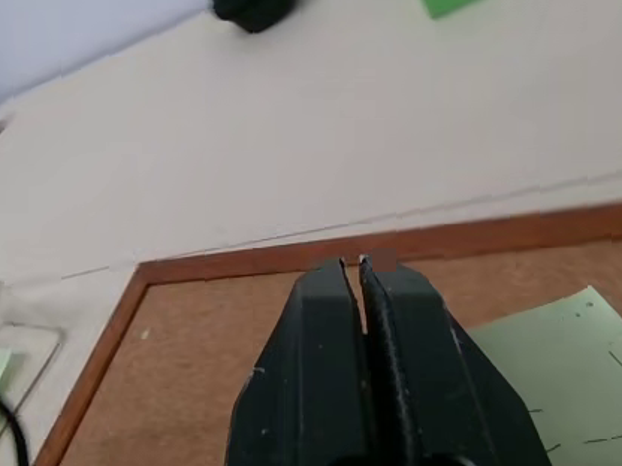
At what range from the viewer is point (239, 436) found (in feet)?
0.209

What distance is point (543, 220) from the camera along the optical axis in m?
0.240

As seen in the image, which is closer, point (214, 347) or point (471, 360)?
point (471, 360)

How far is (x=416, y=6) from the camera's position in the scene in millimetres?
424

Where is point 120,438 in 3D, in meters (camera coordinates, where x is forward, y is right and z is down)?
(0.279, -0.091, 0.099)

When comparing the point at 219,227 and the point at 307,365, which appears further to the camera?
the point at 219,227

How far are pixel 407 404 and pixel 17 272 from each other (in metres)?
0.472

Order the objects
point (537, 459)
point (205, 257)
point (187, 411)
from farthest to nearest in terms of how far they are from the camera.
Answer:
point (205, 257) > point (187, 411) > point (537, 459)

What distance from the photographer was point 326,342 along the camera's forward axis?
70mm

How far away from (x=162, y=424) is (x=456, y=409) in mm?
235

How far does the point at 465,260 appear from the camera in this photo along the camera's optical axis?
248mm

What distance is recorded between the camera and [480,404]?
0.065 meters

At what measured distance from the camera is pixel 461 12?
0.389 m

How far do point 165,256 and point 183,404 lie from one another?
126 millimetres

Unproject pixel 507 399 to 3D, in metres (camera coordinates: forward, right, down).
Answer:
(0.067, 0.022, 0.019)

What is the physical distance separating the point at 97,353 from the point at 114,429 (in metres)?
0.057

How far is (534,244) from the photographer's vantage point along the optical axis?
23.5cm

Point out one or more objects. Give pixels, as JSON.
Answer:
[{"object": "pale green note", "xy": [600, 418]}]
